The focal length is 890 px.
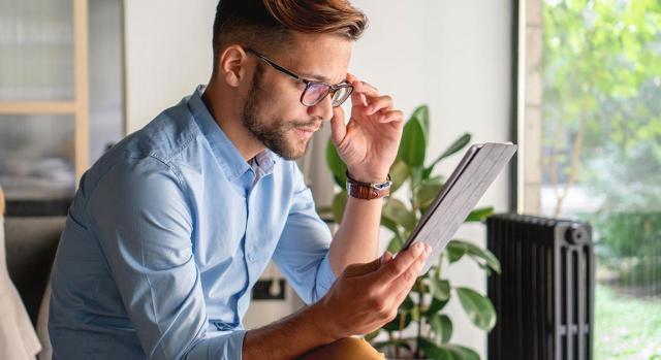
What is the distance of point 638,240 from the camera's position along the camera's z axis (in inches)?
144

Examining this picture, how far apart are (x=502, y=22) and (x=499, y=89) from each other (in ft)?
0.93

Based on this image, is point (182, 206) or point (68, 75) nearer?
point (182, 206)

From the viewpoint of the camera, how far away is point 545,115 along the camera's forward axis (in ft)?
12.3

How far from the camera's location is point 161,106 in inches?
138

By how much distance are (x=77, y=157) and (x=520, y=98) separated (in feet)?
5.99

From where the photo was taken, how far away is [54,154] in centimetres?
342

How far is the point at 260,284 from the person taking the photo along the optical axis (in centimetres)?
342

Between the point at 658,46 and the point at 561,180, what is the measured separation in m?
0.66

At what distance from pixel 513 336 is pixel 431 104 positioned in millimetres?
1015

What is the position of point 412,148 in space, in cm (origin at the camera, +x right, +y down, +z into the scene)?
(29, -11, 319)

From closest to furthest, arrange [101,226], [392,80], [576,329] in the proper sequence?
[101,226] < [576,329] < [392,80]

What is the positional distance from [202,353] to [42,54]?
2.34 metres

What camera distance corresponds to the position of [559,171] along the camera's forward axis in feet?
12.3

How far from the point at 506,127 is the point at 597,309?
853 millimetres

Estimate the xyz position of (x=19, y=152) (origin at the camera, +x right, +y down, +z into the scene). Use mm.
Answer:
(-1184, -106, 3391)

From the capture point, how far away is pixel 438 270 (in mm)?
3373

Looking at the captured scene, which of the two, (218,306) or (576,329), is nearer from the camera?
(218,306)

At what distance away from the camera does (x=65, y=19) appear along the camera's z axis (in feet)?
11.2

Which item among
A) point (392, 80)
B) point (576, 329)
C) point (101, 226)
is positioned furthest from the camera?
point (392, 80)

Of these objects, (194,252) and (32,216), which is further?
(32,216)

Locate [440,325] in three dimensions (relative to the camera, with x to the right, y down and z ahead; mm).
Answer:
(401, 531, 3252)

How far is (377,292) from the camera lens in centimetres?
134
